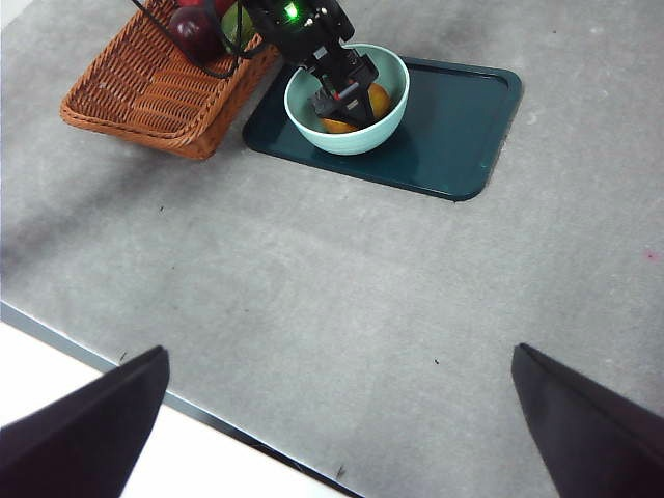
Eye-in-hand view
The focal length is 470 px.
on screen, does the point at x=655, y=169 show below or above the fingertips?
Above.

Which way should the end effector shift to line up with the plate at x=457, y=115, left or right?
Right.

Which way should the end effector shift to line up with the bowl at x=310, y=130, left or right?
Left.

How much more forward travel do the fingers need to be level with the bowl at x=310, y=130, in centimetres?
36.0 cm.

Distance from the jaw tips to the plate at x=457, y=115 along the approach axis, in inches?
15.0 in.

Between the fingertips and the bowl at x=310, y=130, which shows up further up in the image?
The bowl at x=310, y=130.

